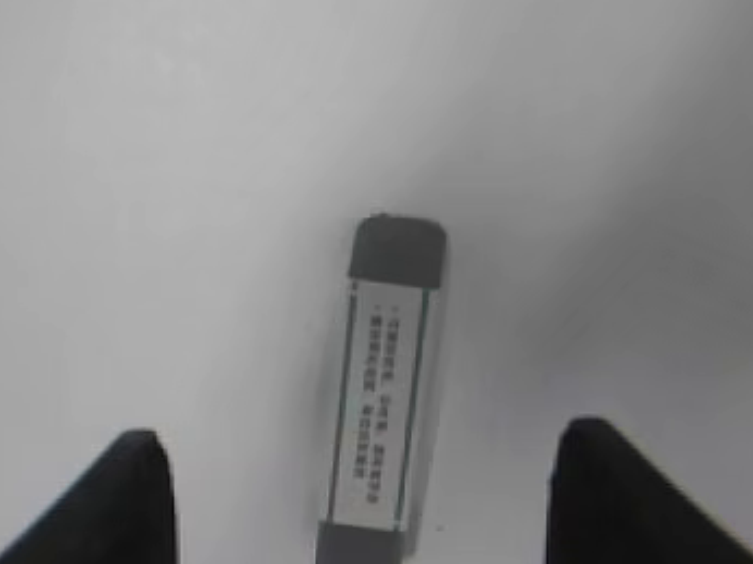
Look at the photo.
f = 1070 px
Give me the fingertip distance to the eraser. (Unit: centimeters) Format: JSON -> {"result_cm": 6.0}
